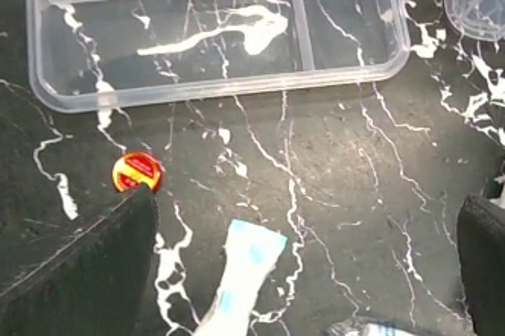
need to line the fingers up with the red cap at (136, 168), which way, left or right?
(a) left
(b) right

(a) left

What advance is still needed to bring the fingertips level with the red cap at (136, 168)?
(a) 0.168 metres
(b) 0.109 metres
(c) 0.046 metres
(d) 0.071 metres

(b) 0.109 metres

